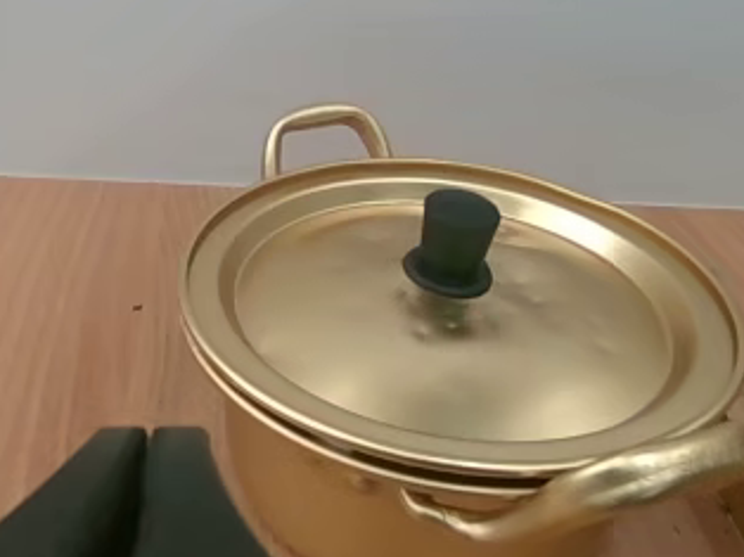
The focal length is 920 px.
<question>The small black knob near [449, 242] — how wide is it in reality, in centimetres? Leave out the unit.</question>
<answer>2.0</answer>
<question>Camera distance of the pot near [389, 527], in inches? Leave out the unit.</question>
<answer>9.7</answer>
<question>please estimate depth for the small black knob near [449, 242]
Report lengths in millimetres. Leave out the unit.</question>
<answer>272</answer>
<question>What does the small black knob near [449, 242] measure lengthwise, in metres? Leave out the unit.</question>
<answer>0.032</answer>
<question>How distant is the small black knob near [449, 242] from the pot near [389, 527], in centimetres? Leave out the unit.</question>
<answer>8.3</answer>
